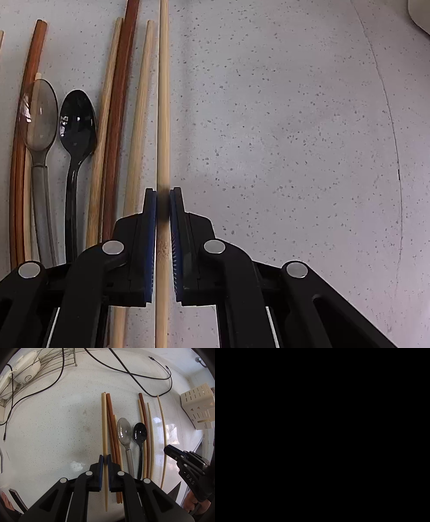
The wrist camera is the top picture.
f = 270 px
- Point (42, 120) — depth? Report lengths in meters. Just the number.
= 0.146
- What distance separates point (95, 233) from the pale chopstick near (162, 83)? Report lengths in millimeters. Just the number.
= 98
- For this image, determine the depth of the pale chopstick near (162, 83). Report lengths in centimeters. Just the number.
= 13.5
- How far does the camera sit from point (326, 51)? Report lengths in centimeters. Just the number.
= 14.8
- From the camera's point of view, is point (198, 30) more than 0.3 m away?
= nope
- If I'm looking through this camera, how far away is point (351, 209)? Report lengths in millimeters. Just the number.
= 146
